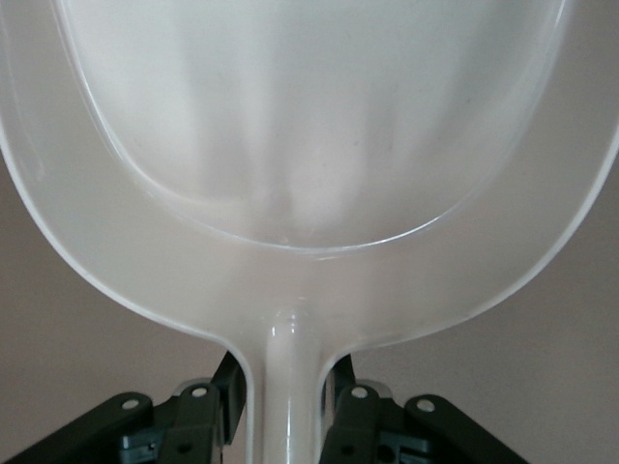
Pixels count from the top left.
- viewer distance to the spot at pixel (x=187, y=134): 16.6 centimeters
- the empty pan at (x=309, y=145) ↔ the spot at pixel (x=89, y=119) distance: 9.2 centimeters
